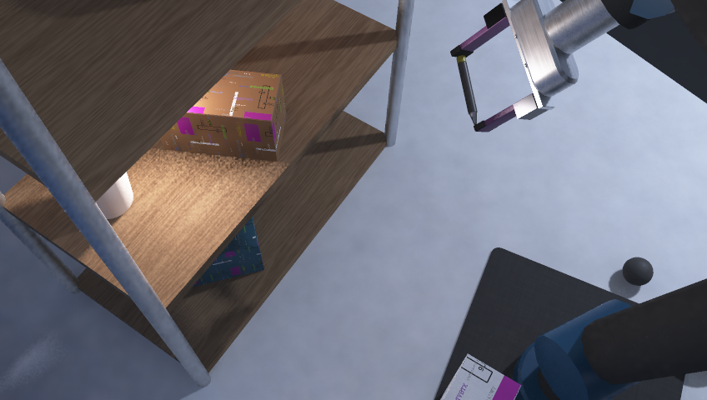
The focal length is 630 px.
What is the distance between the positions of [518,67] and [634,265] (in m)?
0.41

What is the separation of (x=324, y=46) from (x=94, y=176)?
42.8 cm

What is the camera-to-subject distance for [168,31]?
19.59 inches

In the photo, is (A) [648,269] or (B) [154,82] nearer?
(B) [154,82]

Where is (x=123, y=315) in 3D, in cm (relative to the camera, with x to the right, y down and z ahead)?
(-30.5, 15.4, 83.8)

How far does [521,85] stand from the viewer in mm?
1075

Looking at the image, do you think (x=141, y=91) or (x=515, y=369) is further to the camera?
(x=515, y=369)

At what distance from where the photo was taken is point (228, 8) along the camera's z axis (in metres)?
0.51

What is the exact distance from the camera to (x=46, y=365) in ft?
2.68

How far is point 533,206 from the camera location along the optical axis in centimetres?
95.4

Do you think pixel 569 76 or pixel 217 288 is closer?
pixel 569 76

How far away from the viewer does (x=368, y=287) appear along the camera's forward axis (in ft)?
2.89

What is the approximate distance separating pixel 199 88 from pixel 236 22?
68mm

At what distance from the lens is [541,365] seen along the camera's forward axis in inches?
28.14

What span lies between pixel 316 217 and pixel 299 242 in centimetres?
4.6

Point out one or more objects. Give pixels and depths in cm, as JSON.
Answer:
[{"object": "pen", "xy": [467, 87], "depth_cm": 72.4}, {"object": "ball", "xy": [638, 271], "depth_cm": 86.3}, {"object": "box", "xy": [234, 118], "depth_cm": 64.2}]

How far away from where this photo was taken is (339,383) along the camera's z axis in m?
0.81

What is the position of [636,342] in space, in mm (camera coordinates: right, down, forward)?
(248, 124, 552)
